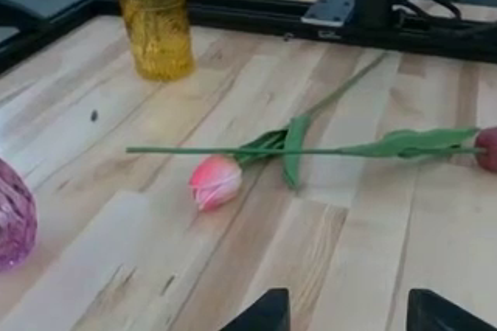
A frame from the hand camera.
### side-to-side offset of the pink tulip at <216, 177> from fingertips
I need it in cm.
7 to the left

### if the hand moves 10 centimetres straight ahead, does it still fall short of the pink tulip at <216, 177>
yes

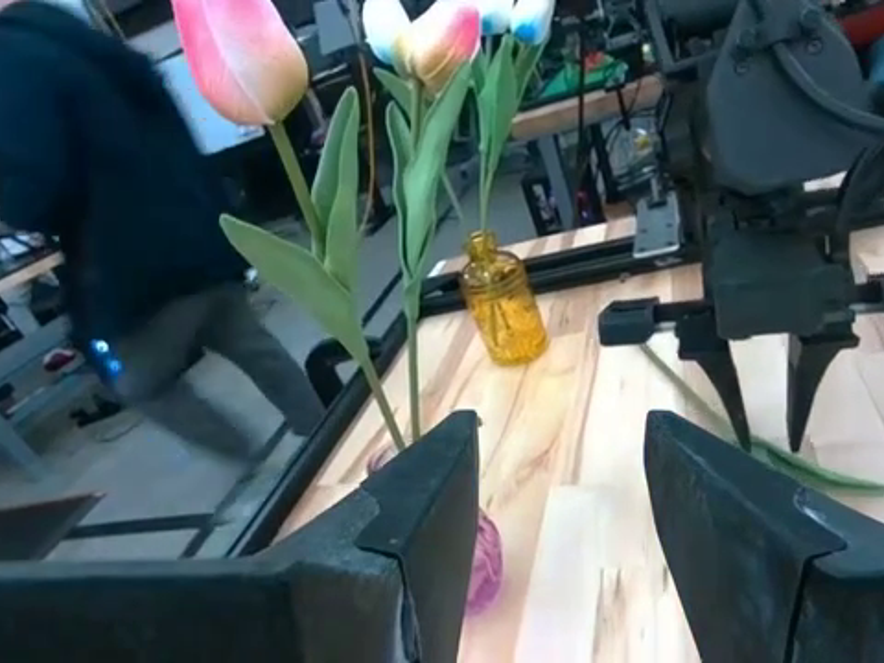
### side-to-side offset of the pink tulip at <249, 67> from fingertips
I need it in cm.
9 to the left

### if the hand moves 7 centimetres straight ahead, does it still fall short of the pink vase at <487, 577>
yes

